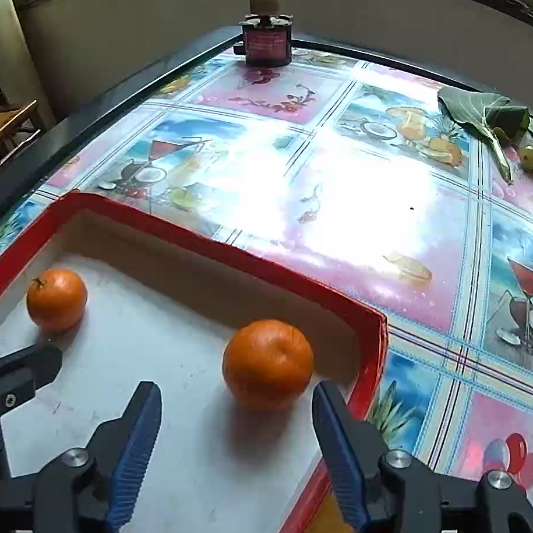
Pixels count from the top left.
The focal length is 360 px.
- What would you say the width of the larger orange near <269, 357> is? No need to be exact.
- The larger orange near <269, 357>: about 0.04 metres.
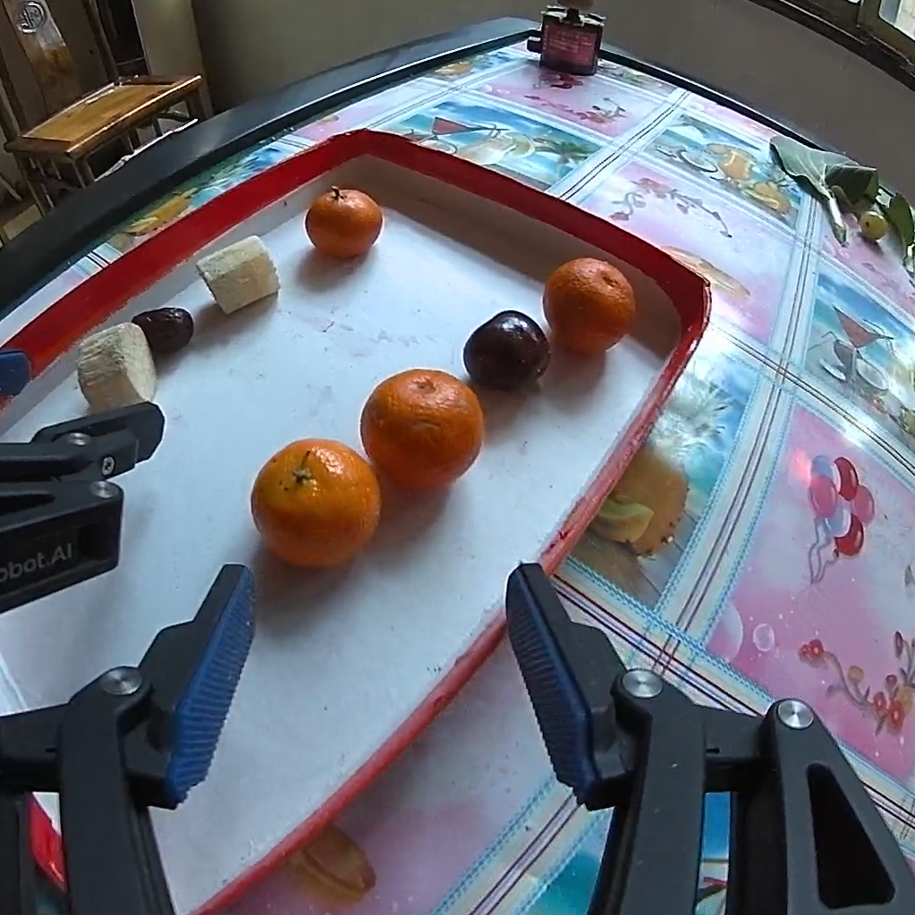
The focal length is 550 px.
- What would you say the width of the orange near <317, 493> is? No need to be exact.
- The orange near <317, 493>: about 0.04 metres.
